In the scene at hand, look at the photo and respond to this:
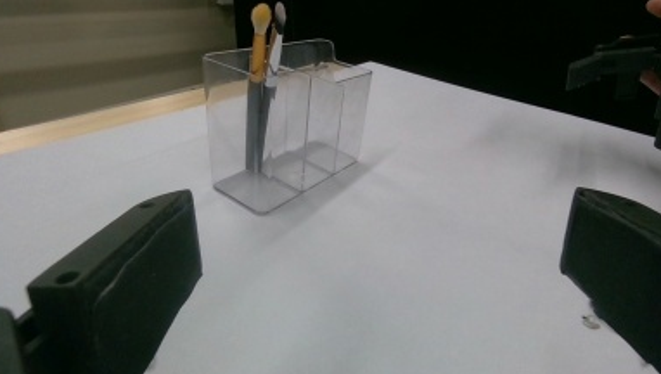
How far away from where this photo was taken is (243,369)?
0.17 meters

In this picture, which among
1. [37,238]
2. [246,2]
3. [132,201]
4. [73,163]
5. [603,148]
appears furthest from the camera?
[246,2]

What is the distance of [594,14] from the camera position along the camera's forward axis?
916 mm

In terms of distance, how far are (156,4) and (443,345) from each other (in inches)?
64.65

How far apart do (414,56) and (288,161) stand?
1.13 m

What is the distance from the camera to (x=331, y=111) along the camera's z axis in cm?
28.5

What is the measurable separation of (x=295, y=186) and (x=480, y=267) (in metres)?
0.14

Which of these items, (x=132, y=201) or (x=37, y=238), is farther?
(x=132, y=201)

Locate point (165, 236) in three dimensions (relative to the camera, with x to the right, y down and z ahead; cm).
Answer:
(-3.3, 1.0, 7.5)

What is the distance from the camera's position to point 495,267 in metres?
0.25

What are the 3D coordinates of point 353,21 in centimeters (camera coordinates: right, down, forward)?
(8.7, -61.0, 136.6)

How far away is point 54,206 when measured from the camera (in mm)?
256

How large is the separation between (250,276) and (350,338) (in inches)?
2.71

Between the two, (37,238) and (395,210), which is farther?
(395,210)

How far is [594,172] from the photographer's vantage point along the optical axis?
1.279ft

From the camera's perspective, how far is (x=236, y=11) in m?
1.29

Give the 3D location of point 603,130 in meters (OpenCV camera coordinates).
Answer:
(0.380, -0.079, 0.505)

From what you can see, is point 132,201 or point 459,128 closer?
point 132,201

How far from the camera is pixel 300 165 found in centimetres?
28.1

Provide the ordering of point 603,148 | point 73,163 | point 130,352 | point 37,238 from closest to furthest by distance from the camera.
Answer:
point 130,352, point 37,238, point 73,163, point 603,148

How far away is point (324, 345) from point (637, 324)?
14.4 centimetres

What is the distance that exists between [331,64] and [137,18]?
1392 millimetres

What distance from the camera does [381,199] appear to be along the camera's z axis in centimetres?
30.5
